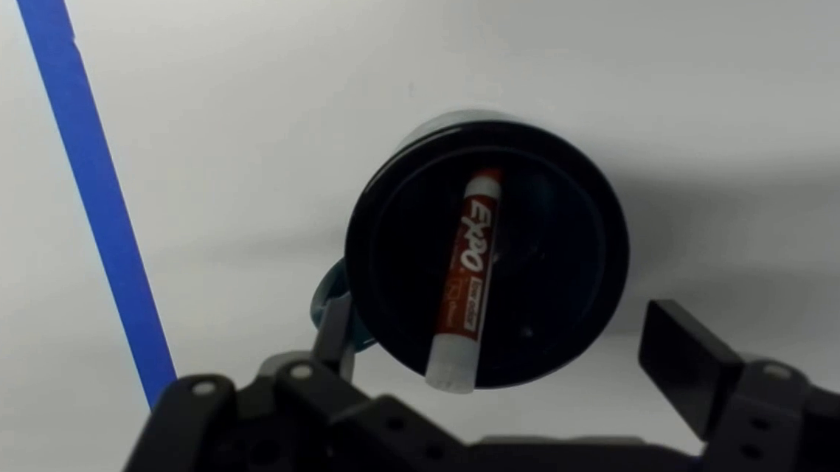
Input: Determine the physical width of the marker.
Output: Approximately 16 mm.
